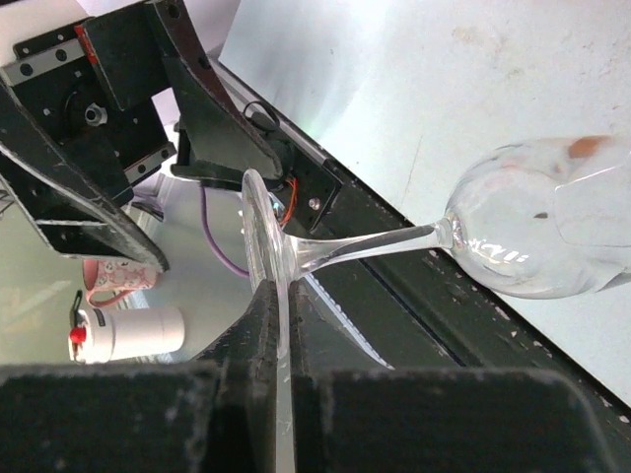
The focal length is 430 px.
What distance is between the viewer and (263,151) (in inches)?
9.73

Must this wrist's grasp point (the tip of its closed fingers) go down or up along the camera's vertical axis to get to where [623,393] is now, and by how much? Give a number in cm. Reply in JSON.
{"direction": "down", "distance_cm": 8.8}

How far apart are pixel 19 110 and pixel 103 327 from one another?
498 millimetres

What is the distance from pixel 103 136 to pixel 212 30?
0.54 metres

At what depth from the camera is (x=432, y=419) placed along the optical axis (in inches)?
1.24

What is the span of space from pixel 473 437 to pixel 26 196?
9.36 inches

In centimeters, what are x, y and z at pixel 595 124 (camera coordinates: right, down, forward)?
(20.1, -8.1, 31.8)

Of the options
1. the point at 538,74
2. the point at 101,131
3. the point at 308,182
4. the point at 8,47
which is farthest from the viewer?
the point at 308,182

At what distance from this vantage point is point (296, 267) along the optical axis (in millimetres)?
145

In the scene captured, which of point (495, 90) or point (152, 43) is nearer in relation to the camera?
point (152, 43)

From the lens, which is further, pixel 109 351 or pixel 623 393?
pixel 109 351

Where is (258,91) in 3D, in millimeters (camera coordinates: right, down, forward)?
(-81, -207, 600)

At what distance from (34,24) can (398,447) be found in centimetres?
26.1

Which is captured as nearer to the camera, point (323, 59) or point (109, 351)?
point (323, 59)

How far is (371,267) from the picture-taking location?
0.44m

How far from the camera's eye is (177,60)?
0.24 meters

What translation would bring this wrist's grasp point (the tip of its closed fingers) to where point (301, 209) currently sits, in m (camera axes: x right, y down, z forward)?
(-0.007, -0.051, 0.368)

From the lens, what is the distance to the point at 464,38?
390 mm

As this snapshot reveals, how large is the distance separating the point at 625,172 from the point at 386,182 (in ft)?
0.64

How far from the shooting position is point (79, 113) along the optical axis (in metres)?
0.23

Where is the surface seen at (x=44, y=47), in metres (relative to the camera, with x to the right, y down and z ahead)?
(-0.140, -0.098, 0.208)

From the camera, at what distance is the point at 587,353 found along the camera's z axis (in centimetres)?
31.5

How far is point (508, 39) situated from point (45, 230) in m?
0.37

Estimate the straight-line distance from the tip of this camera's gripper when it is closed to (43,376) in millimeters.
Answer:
117

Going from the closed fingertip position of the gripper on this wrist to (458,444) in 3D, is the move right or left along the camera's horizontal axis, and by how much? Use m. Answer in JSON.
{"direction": "right", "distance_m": 0.022}

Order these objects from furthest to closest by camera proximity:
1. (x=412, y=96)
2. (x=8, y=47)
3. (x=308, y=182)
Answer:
(x=308, y=182), (x=412, y=96), (x=8, y=47)

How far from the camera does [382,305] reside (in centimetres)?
43.2
